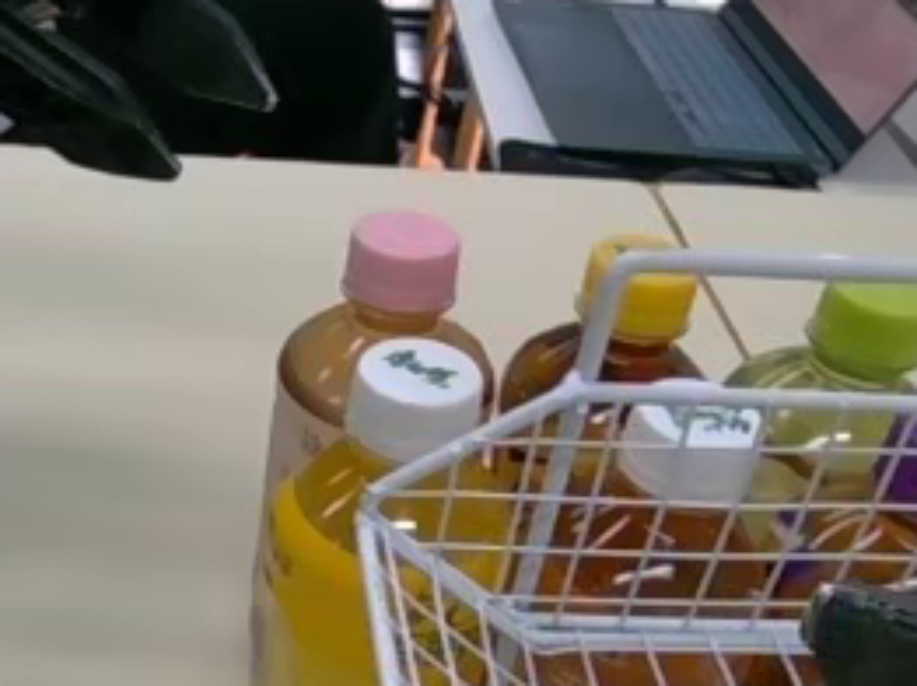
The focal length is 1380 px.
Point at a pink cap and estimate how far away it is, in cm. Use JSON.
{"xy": [400, 267], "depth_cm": 31.7}
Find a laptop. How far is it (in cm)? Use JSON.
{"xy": [775, 82], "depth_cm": 113.4}
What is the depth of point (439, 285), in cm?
32.1
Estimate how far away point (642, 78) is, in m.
1.13
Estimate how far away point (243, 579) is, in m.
0.47
